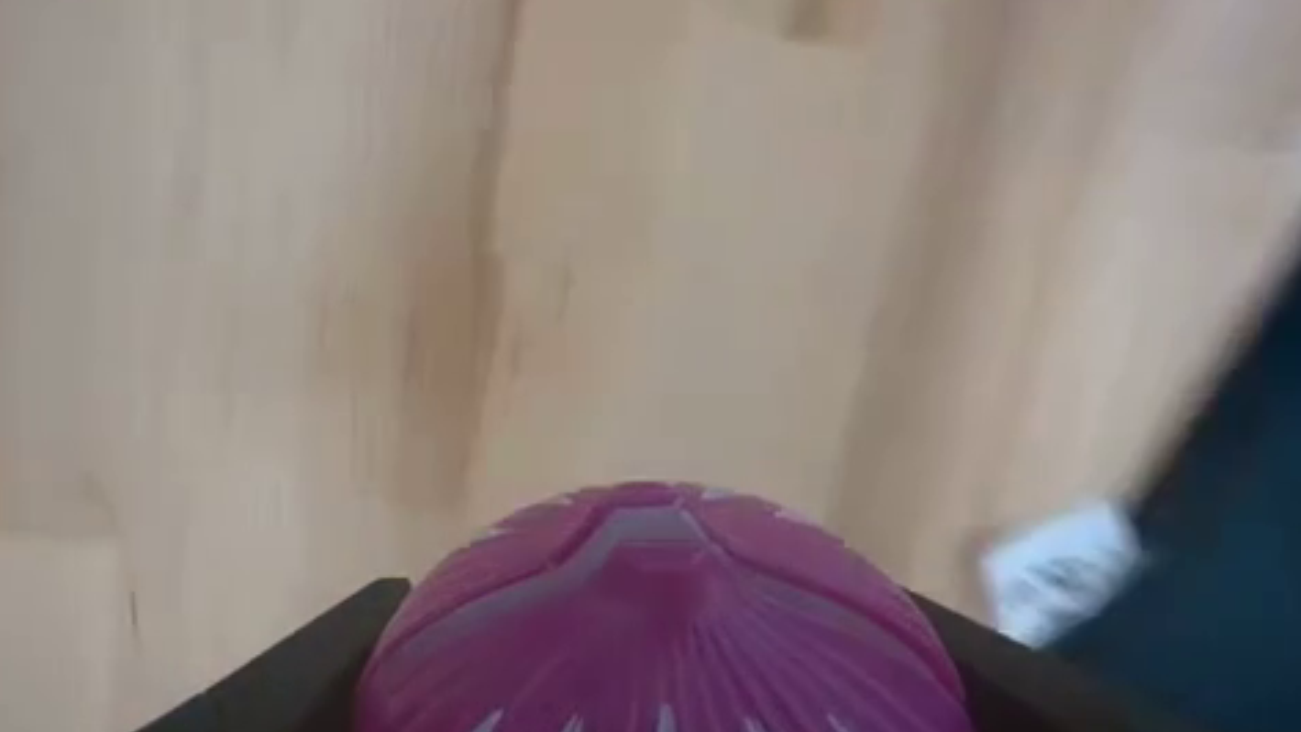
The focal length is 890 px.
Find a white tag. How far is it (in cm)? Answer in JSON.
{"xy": [1057, 571], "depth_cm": 27.4}
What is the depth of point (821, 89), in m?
0.23
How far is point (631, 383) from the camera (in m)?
0.24
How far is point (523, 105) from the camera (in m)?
0.22
